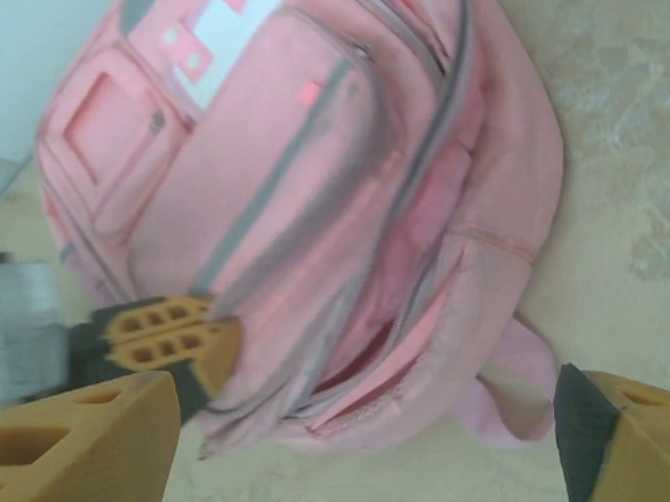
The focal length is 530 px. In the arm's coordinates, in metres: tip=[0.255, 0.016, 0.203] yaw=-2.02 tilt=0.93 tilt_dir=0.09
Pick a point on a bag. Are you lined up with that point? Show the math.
Bag: pixel (330, 154)
Spot straight below the gripper: (606, 376)
Gap right in the image ~ -0.108 m
Gap up in the image ~ 0.110 m
Image right, in the arm's axes = (cos(yaw), sin(yaw)) = (cos(-2.02), sin(-2.02)) = (-0.434, -0.901)
Image up, in the arm's axes = (-sin(yaw), cos(yaw)) = (0.901, -0.434)
Move = gap right * image right + gap up * image up = -0.108 * (-0.434, -0.901) + 0.110 * (0.901, -0.434) = (0.146, 0.050) m
New position = tip + move = (0.255, 0.016) + (0.146, 0.050) = (0.401, 0.066) m
Distance to move = sqrt(0.146**2 + 0.050**2) = 0.154 m
Lined up (within 0.02 m)? 0.154 >= 0.02, so no
